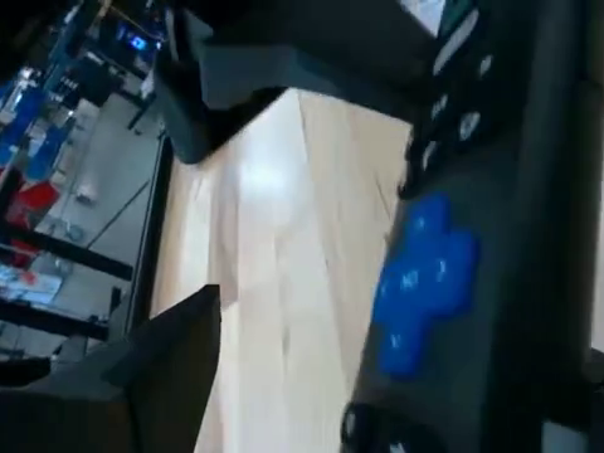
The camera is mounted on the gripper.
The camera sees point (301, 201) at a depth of 32cm.
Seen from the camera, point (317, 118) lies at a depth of 35cm.
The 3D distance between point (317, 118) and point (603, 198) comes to 23cm.
